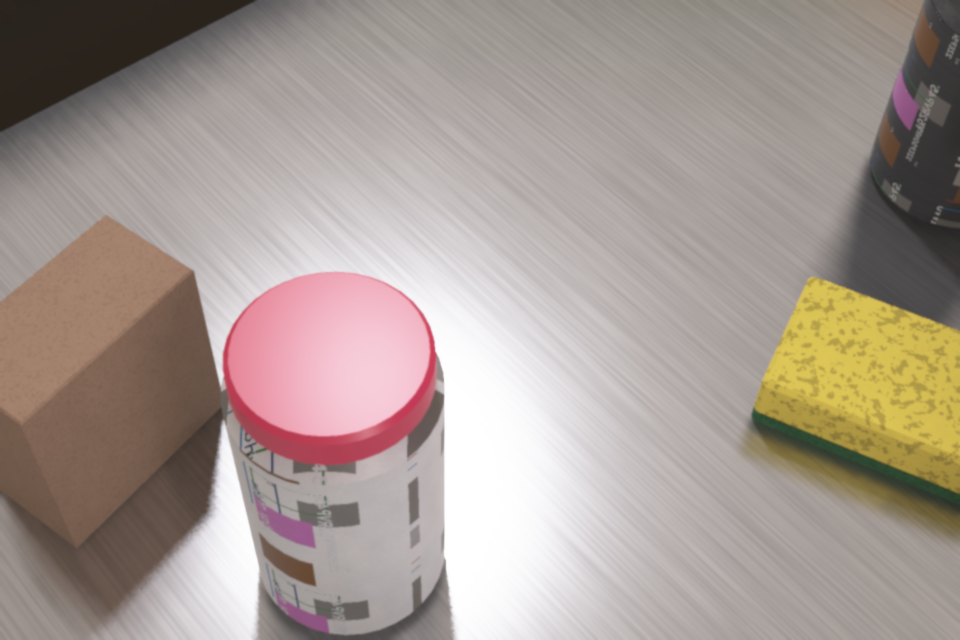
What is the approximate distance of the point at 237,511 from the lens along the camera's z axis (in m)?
0.538

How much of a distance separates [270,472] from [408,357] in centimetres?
5.5

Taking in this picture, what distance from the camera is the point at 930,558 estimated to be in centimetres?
53.2

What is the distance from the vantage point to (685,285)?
0.611 m

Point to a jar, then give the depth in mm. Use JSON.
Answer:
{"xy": [339, 448], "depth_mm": 405}

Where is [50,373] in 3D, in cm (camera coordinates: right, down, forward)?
(-14.6, 1.8, 46.9)

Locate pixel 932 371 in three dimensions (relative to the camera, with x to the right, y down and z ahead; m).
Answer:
(0.182, 0.021, 0.551)

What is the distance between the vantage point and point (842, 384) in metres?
0.547

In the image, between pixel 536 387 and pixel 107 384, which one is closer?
pixel 107 384

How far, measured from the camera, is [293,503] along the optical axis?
428 mm

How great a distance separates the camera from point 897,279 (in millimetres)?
616

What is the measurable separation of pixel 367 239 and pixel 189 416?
124mm

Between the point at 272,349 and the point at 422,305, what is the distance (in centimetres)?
18.5

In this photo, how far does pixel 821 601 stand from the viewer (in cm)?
52.0

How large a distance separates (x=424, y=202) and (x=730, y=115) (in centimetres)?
16.1

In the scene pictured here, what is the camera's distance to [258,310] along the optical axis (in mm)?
430

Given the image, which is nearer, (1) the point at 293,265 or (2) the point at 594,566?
(2) the point at 594,566

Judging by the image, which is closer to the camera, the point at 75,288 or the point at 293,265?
the point at 75,288
